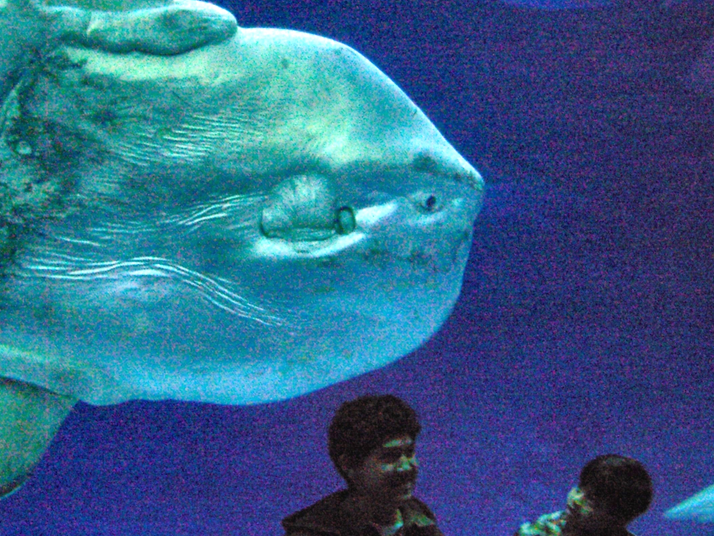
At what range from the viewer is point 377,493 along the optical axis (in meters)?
1.48

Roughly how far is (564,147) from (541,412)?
83cm

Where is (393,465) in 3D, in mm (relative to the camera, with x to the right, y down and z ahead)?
(56, 314, 1478)

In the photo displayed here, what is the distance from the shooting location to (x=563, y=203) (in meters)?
2.89

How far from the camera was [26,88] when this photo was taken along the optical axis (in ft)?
4.45

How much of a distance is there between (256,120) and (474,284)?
62.8 inches

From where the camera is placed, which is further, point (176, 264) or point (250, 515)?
point (250, 515)

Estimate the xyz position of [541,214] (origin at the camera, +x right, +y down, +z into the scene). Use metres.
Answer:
(0.57, -0.17, 2.88)

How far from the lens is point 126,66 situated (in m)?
1.37

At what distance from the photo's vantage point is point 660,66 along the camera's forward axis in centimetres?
292

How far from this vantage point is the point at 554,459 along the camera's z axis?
9.75ft

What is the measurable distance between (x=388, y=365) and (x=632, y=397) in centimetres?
89

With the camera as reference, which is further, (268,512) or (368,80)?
(268,512)

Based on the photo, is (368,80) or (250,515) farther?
(250,515)

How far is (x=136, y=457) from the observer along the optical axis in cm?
266

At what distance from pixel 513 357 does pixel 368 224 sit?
168 cm

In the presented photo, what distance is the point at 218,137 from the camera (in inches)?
53.1

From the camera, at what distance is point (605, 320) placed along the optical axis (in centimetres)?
299

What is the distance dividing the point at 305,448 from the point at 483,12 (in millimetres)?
1423

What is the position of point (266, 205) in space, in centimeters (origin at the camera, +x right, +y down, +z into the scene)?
(-14, -9, 134)

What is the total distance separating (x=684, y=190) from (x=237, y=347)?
207 centimetres
